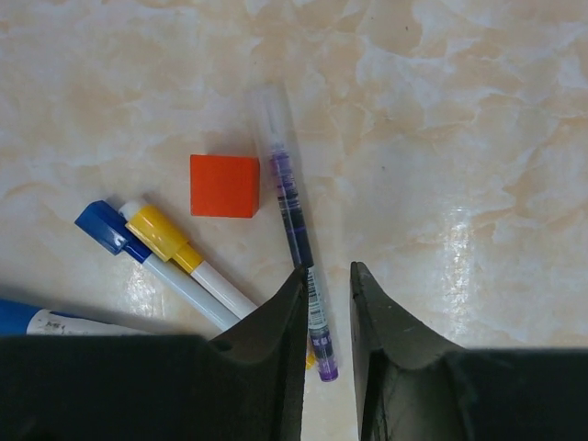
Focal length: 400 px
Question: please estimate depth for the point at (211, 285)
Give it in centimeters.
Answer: 18.5 centimeters.

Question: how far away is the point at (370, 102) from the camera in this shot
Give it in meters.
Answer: The point at (370, 102) sits about 0.180 meters away.

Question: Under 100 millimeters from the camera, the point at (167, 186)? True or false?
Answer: false

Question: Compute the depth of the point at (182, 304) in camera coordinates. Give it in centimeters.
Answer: 19.8 centimeters from the camera.

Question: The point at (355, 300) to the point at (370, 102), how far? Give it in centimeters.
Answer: Around 10.5 centimeters.

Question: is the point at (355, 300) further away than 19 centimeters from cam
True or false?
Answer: false

